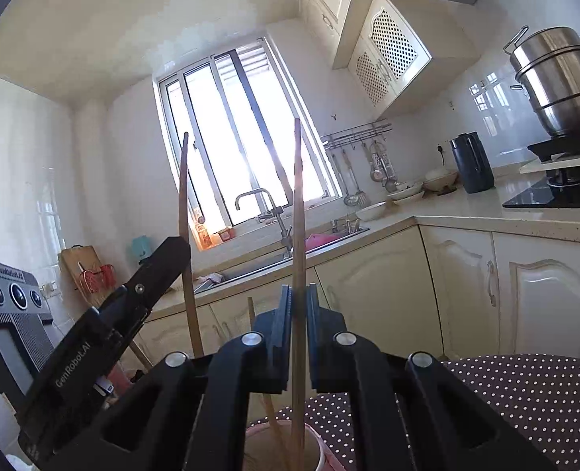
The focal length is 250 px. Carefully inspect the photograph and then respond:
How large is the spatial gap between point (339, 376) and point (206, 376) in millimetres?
42

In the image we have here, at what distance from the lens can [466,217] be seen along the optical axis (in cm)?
52.9

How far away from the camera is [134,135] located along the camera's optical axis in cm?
136.7

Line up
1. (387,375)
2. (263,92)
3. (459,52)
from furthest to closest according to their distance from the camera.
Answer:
(263,92), (459,52), (387,375)

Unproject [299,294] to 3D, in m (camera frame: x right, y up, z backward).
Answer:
(0.004, -0.029, -0.116)

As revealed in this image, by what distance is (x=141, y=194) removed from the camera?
1393mm

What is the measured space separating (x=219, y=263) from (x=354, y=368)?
4.785ft

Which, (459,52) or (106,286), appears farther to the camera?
(106,286)

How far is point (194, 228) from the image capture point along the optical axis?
1.454 m

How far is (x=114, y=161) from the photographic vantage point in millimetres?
1362

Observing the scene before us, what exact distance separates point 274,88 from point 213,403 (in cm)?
179.7

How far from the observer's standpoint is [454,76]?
0.799m

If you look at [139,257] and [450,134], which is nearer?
[450,134]

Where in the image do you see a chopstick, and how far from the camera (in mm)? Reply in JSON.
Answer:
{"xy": [297, 207], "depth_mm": 141}

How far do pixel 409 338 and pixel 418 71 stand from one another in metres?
1.128

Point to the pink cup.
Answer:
(317, 461)

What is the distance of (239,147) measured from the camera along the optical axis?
151.0 centimetres

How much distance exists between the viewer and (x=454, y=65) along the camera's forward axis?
0.685 metres

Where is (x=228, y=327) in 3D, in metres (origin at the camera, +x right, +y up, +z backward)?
(-0.239, -0.357, -0.883)
